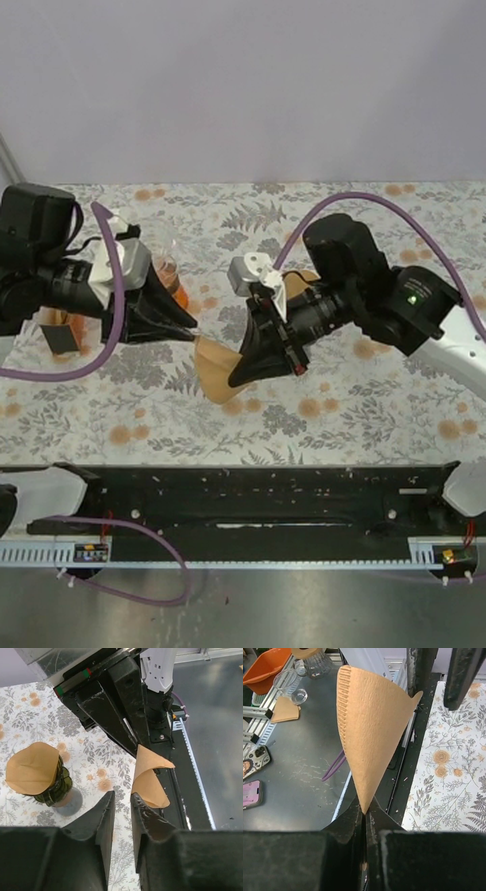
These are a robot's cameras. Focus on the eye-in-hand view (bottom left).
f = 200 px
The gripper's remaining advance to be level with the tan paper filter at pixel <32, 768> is 19.1 centimeters.
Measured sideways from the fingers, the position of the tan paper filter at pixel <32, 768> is 19.6 centimeters to the left.
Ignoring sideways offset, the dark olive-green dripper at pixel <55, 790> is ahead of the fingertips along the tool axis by 14.7 centimeters.
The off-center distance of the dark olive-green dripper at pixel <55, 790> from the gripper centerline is 13.9 centimeters to the left.
